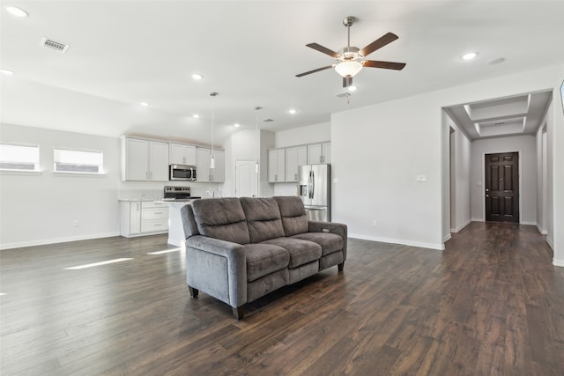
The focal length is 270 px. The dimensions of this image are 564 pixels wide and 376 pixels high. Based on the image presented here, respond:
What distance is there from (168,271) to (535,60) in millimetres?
5703

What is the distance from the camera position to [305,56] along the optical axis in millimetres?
3469

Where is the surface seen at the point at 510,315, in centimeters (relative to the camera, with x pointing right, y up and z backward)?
(198, -110, -229)

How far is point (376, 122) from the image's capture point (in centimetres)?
548

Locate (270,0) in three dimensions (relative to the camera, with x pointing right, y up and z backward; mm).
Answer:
(-109, 1722, -2432)

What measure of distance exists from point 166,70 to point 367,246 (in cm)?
444

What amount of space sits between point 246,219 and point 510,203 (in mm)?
8784

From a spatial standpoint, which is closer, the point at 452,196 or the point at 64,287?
the point at 64,287

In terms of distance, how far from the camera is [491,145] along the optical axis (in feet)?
27.4

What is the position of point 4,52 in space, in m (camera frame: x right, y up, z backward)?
(-3.44, 1.69, -3.29)

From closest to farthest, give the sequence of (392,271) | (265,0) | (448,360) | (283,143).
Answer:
(448,360), (265,0), (392,271), (283,143)

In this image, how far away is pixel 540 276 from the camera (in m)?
3.24

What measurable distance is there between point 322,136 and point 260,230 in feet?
14.9

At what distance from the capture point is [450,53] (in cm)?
339

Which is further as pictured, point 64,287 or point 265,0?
point 64,287

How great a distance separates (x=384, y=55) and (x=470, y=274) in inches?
119

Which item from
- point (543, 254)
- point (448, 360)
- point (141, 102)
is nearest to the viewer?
point (448, 360)

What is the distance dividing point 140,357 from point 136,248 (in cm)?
356

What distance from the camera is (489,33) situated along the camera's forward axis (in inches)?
116

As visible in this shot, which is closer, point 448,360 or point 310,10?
point 448,360

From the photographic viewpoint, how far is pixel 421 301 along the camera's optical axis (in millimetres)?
2574

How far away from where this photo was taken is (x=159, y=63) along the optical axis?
144 inches

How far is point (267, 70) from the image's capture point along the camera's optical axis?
3.90 meters
